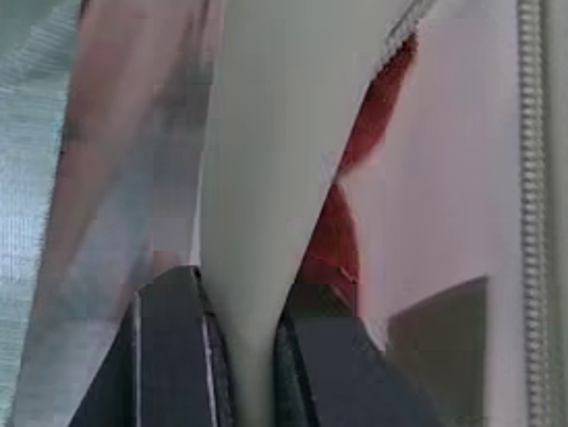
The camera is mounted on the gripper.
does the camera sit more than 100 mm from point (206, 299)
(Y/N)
N

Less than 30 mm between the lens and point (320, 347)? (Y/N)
N

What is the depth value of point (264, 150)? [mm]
78 mm

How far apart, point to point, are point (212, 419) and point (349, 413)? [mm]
11 mm

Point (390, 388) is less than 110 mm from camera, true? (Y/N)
Y

